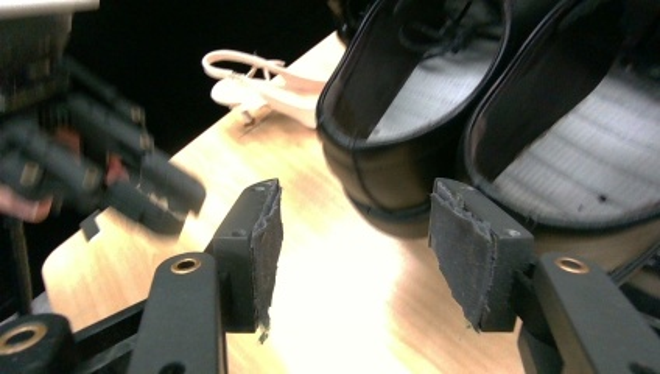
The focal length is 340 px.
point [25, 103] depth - 17.1 cm
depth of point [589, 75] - 17.1 cm
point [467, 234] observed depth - 8.0 cm
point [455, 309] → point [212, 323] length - 26.4 cm
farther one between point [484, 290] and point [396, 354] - point [396, 354]
